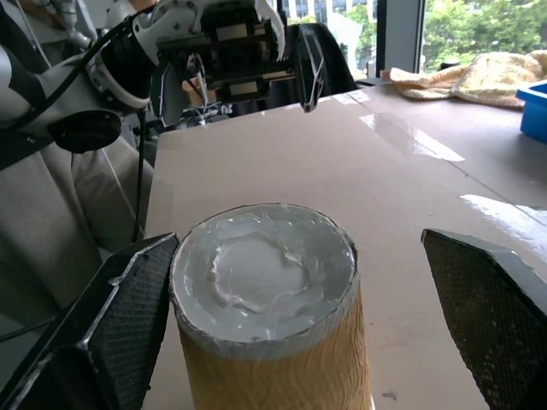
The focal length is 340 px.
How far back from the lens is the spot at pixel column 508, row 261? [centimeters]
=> 7.0
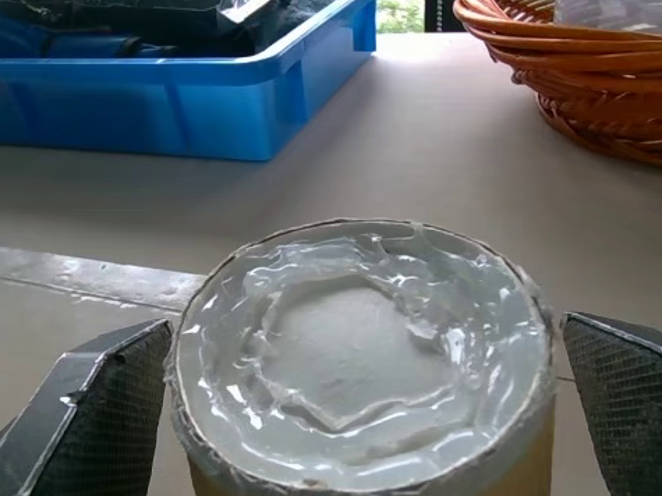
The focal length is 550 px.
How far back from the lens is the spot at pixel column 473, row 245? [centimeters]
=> 8.6
